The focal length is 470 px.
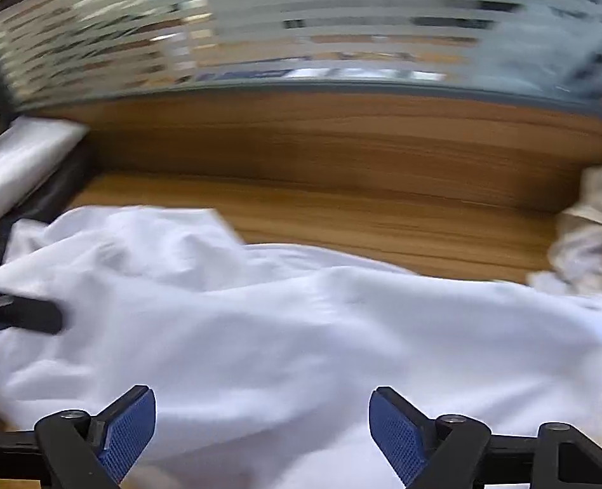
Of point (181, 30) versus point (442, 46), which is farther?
point (181, 30)

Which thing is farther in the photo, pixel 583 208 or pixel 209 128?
pixel 209 128

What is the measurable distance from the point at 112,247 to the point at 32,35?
45.4cm

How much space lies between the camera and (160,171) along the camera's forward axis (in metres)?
0.690

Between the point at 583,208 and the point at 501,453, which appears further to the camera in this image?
the point at 583,208

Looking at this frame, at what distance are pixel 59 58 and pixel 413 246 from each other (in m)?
0.587

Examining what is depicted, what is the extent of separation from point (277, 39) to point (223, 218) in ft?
0.729

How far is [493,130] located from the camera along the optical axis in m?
0.461

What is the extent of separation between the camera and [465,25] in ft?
1.358

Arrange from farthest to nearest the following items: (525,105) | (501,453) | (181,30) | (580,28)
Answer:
1. (181,30)
2. (525,105)
3. (580,28)
4. (501,453)

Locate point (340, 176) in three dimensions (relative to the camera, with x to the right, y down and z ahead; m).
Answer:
(0.048, -0.083, 0.574)

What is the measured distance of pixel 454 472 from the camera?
7.0 cm

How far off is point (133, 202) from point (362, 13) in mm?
400

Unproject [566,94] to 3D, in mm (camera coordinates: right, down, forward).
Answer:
(270, -156, 414)

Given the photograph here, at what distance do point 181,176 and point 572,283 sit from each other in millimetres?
524

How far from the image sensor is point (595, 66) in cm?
38.2

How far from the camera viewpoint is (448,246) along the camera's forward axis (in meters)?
0.475

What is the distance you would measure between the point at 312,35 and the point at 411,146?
16.2cm

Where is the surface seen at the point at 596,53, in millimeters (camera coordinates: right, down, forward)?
(289, -190, 372)

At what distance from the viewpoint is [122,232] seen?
1.489ft

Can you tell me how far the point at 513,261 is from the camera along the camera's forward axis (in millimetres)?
442

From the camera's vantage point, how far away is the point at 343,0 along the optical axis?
44.4 centimetres

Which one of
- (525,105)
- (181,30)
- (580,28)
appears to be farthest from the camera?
(181,30)
